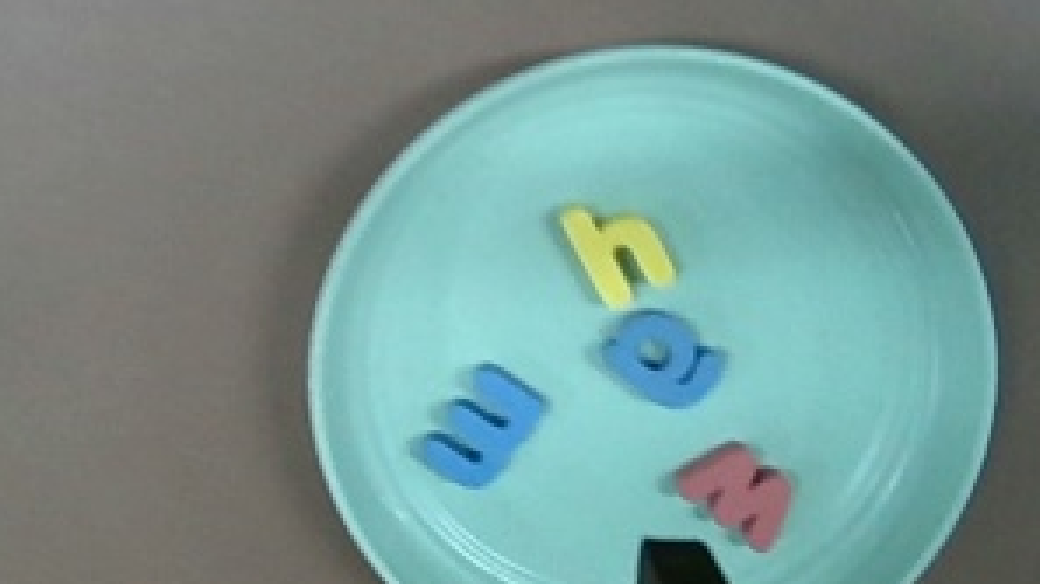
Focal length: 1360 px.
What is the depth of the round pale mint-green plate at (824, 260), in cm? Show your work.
Actual span ≈ 20.0 cm
Edges: (312, 421), (990, 311)
Span in the image = sqrt((990 - 312)^2 + (421 - 311)^2) = 687 px
Depth = focal length * actual span / span in the image = 1360 * 20.0 / 687 = 39.6 cm
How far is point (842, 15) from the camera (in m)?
0.407
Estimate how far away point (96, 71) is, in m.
0.420
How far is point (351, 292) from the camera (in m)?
0.408
